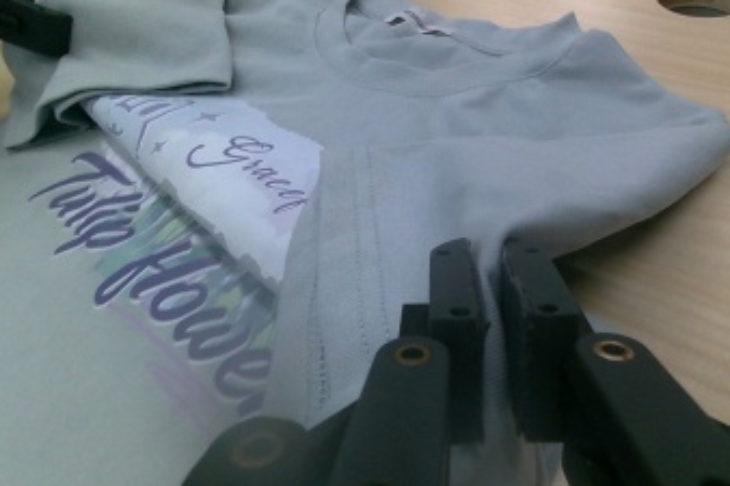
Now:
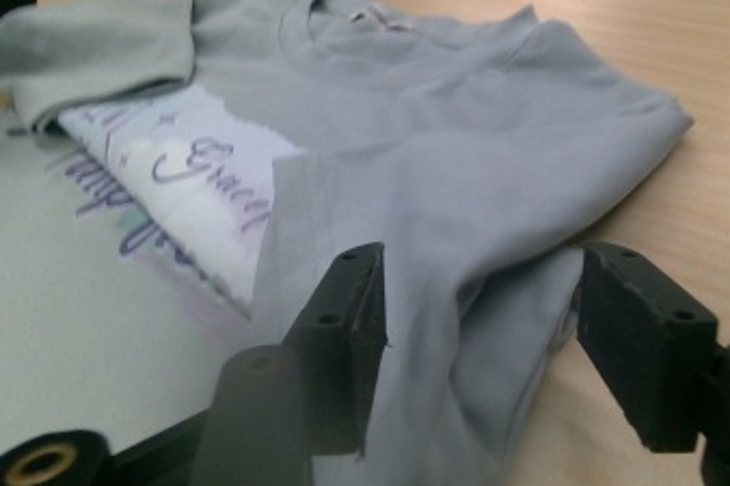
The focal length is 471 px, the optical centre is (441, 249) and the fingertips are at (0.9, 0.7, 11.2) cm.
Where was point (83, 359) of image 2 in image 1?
[44, 426]
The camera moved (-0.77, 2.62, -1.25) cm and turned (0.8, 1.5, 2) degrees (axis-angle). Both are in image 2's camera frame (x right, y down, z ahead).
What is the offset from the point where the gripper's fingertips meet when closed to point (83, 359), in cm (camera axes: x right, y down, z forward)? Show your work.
Match in image 1: (44, 426)
Lens distortion: small
Without the rotation = (44, 426) rotated by (-0.8, -1.5, -2) degrees = (27, 452)
Disparity in y = 452 - 359 = 93 px
Pixels from centre = 452 - 249 = 203 px
Depth = (focal length * move down - pixels from centre * move ahead) / disparity = (471 * 2.62 - 203 * (-1.25)) / 93 = (1234.02 - (-253.75)) / 93 = 1487.77 / 93 = 16.0 cm
Right of the camera ≈ -12.4 cm
Down from the camera ≈ 3.8 cm
From the fingertips = (right, down, depth) - fingertips = (-12.4, 3.8, 16.0) - (0.9, 0.7, 11.2) = (-13.3, 3.1, 4.8) cm
Would the fingertips close on that exact spot? no
